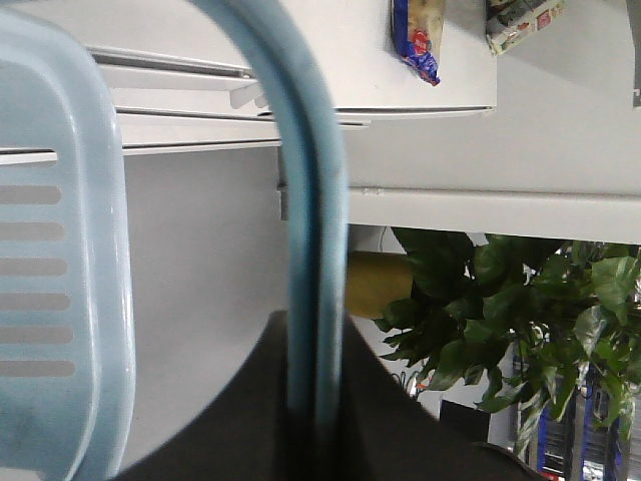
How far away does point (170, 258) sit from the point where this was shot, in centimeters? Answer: 122.6
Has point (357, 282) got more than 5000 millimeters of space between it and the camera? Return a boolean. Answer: False
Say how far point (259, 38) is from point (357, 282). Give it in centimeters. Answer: 185.6
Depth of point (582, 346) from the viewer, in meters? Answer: 1.298
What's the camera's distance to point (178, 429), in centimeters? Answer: 127.0
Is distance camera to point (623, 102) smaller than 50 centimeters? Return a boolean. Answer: False
